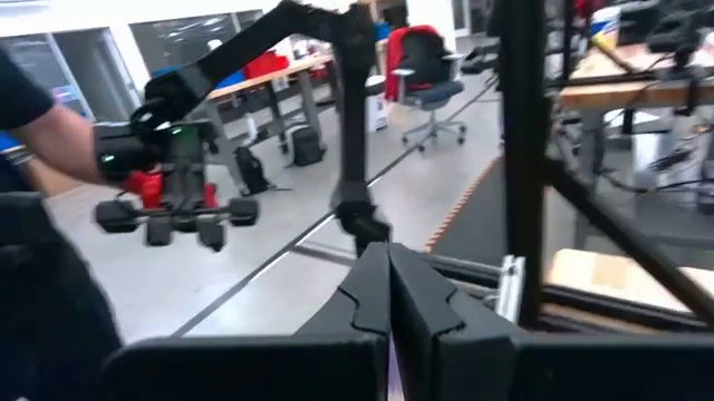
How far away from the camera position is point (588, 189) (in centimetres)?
35.7

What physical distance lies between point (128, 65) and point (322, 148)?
2.938 m

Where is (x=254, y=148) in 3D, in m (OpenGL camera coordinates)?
(-1.213, 0.594, -4.381)

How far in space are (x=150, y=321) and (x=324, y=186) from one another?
5.712ft

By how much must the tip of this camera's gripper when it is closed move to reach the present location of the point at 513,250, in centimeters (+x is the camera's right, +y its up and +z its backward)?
(17.6, -4.3, -31.5)

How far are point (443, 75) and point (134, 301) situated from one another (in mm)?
3100

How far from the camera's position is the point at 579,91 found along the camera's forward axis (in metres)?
1.390

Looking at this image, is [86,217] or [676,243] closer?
[676,243]

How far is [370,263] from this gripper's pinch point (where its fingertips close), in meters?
0.022

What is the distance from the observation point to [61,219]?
3.886 metres

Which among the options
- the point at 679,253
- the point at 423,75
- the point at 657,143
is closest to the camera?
the point at 679,253

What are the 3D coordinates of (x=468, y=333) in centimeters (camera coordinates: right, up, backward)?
(1.8, -2.2, -5.9)

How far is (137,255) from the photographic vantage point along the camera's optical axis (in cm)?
274.9

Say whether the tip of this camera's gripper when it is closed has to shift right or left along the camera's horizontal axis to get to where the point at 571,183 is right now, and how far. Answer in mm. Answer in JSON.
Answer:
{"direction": "right", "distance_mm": 206}

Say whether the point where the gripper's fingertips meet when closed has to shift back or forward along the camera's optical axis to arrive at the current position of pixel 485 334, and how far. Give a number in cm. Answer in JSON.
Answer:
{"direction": "back", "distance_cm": 5.1}

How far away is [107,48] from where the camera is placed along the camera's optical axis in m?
4.564

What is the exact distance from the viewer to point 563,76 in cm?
153.4

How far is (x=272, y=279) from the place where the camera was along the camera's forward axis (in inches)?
84.06

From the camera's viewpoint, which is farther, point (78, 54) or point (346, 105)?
point (78, 54)

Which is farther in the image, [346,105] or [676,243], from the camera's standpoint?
[676,243]

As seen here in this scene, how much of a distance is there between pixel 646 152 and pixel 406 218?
150.4 cm

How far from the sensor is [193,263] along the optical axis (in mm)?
2477

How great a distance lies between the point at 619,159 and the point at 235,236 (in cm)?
261.8

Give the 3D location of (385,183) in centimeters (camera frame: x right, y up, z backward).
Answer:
(25.6, 12.4, -308.9)

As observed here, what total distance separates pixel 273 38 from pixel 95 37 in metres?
5.411

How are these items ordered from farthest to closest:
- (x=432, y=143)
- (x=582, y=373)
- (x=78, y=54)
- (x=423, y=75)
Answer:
1. (x=78, y=54)
2. (x=432, y=143)
3. (x=423, y=75)
4. (x=582, y=373)

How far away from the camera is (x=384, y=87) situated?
12.454 ft
